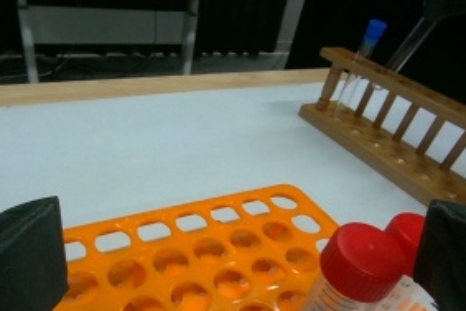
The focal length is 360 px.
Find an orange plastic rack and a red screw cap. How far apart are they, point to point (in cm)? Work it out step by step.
Orange plastic rack: at (191, 275), depth ≈ 17.3 cm
Red screw cap: at (361, 257), depth ≈ 9.6 cm
Gap across the image ≈ 5.3 cm
Depth gap = 17.3 - 9.6 = 7.7 cm
Distance = √(gap across the image² + depth gap²) = √(5.3² + 7.7²) = 9.3 cm
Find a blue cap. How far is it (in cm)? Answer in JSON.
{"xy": [376, 25], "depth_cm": 35.2}
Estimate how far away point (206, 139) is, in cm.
37.5
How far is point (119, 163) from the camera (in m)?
0.317
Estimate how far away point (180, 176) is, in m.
0.317
